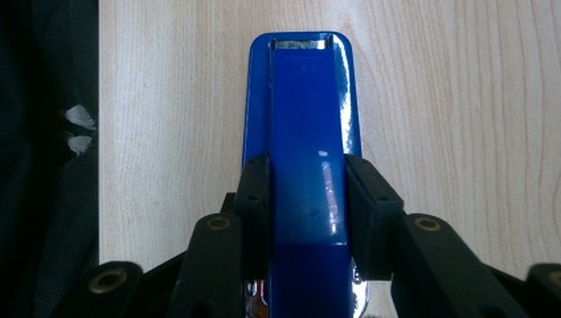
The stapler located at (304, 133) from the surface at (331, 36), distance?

6.8 cm

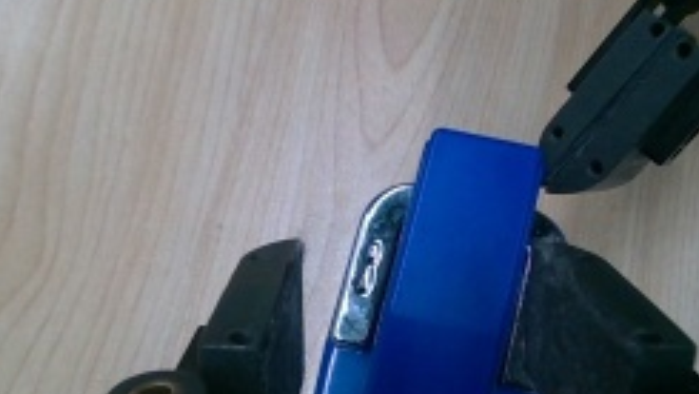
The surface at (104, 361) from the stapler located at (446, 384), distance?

11.1 cm

